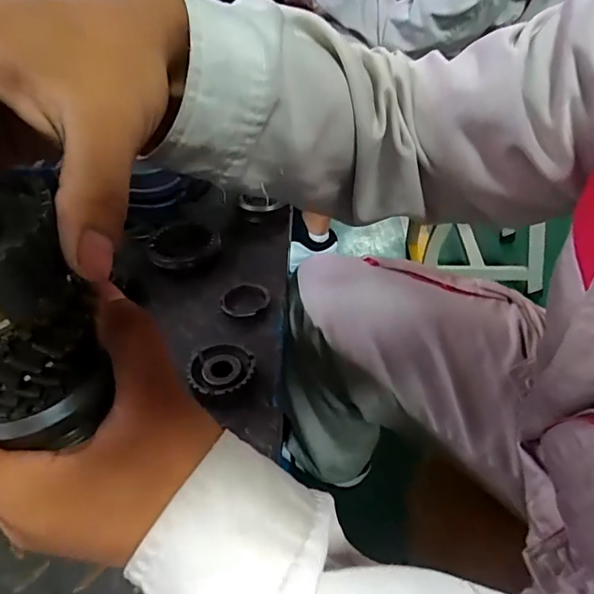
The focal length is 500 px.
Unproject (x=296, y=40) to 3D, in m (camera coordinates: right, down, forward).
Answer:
(-0.001, -0.158, 0.306)

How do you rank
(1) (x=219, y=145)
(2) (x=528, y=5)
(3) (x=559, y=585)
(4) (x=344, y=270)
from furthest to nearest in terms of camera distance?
(2) (x=528, y=5), (4) (x=344, y=270), (3) (x=559, y=585), (1) (x=219, y=145)

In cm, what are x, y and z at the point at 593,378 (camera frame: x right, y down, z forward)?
(17.6, 4.8, 29.4)

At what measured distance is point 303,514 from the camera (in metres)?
0.196

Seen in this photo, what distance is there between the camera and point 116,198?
0.167m

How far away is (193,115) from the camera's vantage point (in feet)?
0.783

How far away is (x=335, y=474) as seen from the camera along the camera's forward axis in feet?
2.538

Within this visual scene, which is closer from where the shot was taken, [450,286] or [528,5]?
[450,286]

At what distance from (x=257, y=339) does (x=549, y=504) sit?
0.953 ft

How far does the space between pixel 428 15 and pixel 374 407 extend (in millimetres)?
766

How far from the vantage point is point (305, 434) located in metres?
0.740

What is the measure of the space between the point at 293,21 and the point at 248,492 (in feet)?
0.907

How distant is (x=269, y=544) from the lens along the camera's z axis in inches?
7.23

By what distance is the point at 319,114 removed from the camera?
11.87 inches

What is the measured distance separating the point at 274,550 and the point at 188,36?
0.702 ft

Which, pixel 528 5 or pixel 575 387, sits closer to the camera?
pixel 575 387

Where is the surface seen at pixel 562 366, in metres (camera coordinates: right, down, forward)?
(0.161, 0.042, 0.302)

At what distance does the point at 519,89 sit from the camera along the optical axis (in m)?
0.294

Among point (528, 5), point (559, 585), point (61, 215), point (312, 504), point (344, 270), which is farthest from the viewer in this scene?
point (528, 5)

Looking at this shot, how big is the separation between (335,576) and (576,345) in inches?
7.53

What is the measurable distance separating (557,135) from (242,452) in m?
0.264

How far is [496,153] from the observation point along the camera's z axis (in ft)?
1.052

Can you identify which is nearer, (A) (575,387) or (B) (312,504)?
(B) (312,504)
